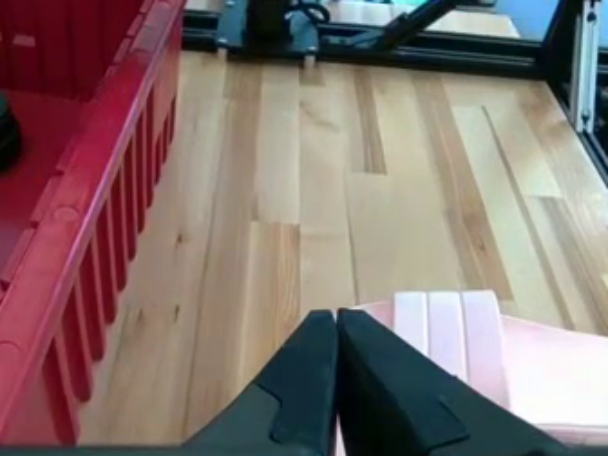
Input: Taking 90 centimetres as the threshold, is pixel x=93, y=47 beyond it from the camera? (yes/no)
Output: No.
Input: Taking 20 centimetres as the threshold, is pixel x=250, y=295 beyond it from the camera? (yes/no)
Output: Yes.
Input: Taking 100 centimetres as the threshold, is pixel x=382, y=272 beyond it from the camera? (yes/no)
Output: No.
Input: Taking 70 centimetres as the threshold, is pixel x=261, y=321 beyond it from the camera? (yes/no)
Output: No.
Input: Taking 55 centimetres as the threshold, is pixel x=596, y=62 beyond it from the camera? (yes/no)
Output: Yes.
